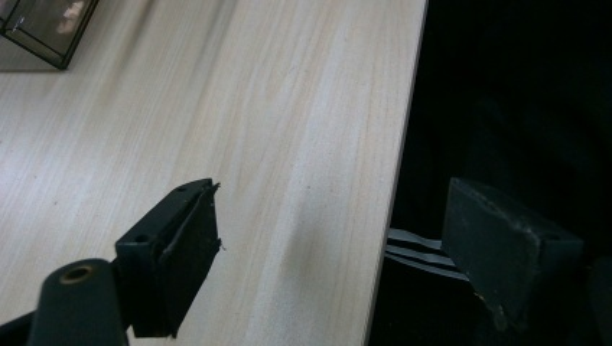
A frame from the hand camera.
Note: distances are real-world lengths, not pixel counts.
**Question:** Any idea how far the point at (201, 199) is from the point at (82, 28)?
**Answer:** roughly 221 millimetres

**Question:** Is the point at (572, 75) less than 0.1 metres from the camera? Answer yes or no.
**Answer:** no

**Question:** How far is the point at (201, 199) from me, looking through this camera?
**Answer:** roughly 85 millimetres

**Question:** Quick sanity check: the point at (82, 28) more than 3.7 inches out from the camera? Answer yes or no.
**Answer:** yes

